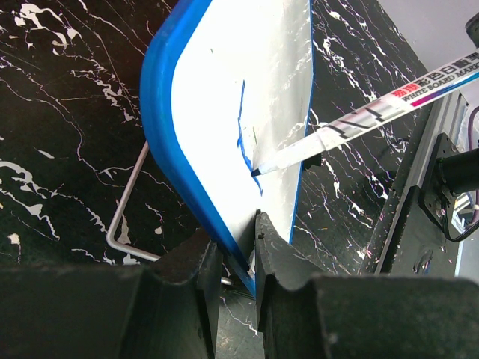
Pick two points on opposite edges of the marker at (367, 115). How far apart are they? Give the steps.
Actual size ≈ 1.0 cm
Edge pixels: (363, 106), (374, 129)
Size in the image = √((374 − 363)² + (129 − 106)²) = 25 px
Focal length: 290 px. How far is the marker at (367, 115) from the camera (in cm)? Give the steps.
Depth = focal length × actual size ÷ size in the image = 290 × 1.0 ÷ 25 = 11.6 cm
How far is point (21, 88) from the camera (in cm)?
20.5
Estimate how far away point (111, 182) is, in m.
0.218
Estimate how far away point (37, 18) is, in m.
0.224
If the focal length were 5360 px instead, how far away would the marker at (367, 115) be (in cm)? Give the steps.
Depth = focal length × actual size ÷ size in the image = 5360 × 1.0 ÷ 25 = 214.4 cm
